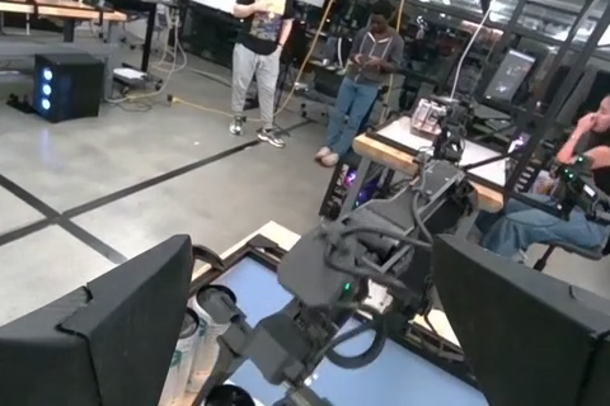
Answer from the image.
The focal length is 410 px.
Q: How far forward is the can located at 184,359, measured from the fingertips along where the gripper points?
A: Something like 0.278 m.
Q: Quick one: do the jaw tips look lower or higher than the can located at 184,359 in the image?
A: In the image, the jaw tips appear higher than the can located at 184,359.
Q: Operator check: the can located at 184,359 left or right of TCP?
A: left
